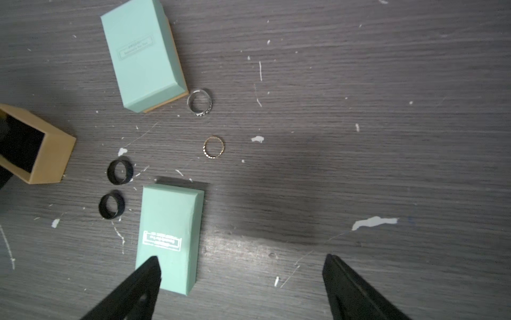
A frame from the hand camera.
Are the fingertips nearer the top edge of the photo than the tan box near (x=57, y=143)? No.
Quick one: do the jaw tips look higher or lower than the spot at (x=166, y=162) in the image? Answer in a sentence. The jaw tips are lower in the image.
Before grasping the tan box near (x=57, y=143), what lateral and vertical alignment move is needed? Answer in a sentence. Slide 7.6 inches left and 0.9 inches up.
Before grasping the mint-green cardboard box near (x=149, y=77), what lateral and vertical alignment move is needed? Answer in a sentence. Slide 3.2 inches left and 3.1 inches up.
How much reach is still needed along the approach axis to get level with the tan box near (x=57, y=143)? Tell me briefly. Roughly 4.1 inches.
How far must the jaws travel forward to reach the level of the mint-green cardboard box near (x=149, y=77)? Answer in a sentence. I'd say 3.8 inches.
